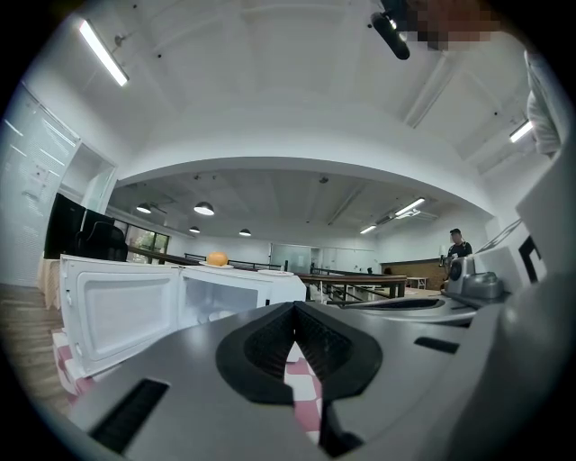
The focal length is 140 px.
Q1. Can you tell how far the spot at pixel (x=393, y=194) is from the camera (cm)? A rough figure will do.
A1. approx. 331 cm

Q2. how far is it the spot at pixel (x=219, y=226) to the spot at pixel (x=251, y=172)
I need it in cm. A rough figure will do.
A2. approx. 300 cm

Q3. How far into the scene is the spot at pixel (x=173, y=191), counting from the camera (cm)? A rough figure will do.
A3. approx. 349 cm

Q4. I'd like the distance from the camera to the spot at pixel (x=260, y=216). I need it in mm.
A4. approx. 5081 mm

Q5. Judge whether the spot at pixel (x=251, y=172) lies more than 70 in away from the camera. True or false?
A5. true

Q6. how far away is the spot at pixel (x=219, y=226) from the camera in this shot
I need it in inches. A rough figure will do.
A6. approx. 200 in

